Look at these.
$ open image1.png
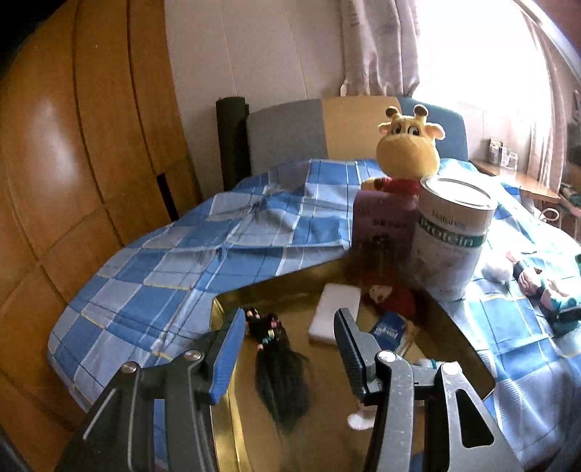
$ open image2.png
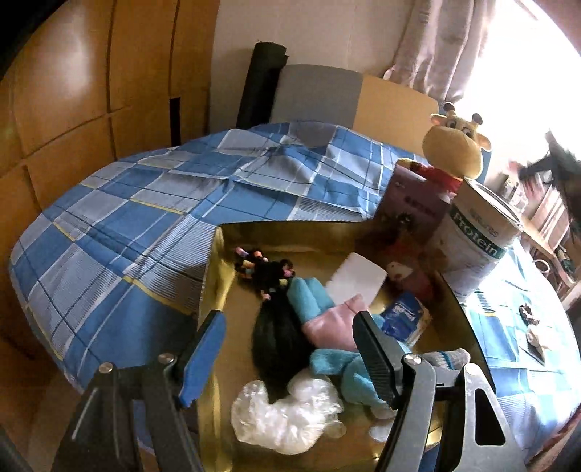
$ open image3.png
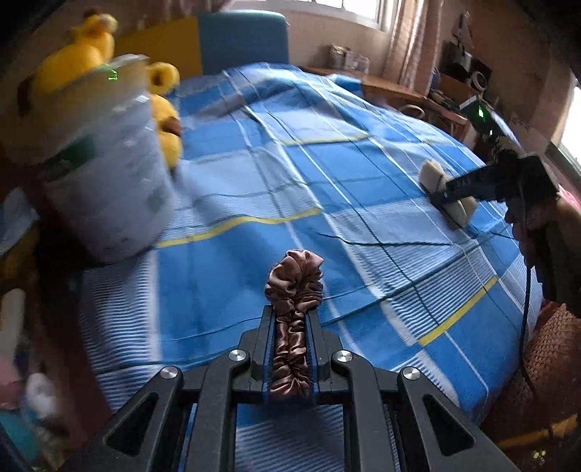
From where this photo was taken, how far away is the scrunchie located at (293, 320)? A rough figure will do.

0.11 metres

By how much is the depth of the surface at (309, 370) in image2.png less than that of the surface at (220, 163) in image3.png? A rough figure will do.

0.11 metres

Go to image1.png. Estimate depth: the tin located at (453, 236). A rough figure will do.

0.23 metres

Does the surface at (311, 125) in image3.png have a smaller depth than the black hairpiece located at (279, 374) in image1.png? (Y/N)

N

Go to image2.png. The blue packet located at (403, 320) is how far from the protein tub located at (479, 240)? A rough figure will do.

0.16 metres

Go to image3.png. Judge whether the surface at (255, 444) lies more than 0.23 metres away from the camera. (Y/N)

N

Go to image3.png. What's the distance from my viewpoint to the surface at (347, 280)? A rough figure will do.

0.18 metres

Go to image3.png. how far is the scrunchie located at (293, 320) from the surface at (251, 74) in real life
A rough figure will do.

0.66 metres

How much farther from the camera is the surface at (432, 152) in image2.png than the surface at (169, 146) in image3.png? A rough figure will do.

0.06 metres

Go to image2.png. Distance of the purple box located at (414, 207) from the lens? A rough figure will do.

0.30 metres

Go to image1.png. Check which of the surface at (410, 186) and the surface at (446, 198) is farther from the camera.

the surface at (410, 186)

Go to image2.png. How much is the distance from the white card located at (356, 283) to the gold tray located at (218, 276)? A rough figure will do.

0.16 metres

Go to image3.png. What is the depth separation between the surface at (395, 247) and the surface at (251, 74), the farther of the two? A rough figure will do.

0.27 metres

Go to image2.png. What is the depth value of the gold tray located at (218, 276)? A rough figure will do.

0.25 metres

